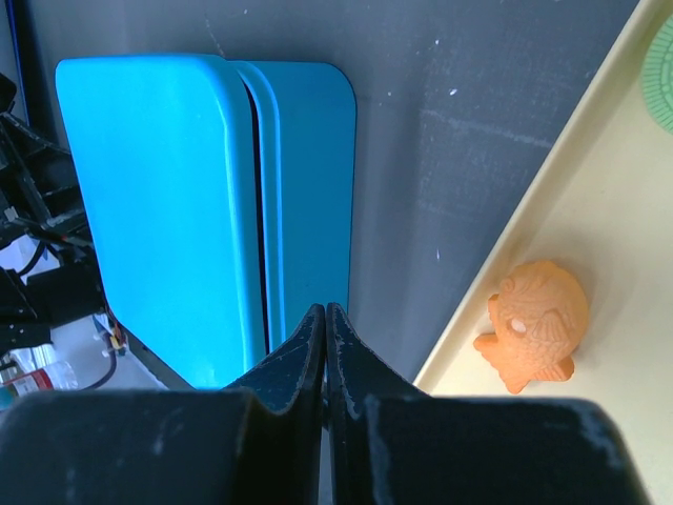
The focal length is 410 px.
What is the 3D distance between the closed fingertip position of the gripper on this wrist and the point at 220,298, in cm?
7.1

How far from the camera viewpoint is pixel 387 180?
7.90 inches

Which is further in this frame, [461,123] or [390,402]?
[461,123]

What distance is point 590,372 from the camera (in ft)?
0.539

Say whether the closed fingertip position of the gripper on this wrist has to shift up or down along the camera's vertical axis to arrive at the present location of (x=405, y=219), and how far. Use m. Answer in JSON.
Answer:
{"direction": "up", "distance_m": 0.038}

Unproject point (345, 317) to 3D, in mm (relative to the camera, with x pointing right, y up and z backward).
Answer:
(3, -19, -127)

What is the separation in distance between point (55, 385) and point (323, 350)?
0.747 meters

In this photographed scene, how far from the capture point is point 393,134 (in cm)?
19.1

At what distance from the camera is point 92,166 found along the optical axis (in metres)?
0.255

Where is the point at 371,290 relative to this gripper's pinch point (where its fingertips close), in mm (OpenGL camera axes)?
(23, 1, -80)

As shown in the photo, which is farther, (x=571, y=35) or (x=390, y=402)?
(x=571, y=35)

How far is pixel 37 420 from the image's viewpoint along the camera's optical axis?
1.26 inches

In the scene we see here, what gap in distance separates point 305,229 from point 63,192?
0.225m

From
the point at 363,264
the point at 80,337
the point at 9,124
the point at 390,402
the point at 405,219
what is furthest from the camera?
the point at 80,337

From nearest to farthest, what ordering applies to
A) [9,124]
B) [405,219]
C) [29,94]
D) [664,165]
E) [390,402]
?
1. [390,402]
2. [664,165]
3. [405,219]
4. [9,124]
5. [29,94]

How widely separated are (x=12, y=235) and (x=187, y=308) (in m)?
0.196

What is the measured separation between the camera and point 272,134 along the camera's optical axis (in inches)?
6.58

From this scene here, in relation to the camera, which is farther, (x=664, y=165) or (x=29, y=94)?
(x=29, y=94)

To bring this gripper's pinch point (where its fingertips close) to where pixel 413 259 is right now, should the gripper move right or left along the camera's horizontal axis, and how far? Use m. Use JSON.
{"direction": "right", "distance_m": 0.042}

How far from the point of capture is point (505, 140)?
16.1 centimetres

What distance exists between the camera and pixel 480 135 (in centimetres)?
16.7

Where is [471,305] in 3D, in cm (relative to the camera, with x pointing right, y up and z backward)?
(5.9, -2.2, -18.0)

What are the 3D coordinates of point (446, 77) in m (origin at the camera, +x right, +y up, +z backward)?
(0.045, 0.073, -0.168)

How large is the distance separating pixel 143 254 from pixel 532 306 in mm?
210

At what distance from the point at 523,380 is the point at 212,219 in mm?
149

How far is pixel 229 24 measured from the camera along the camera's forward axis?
234 millimetres

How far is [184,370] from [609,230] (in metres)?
0.236
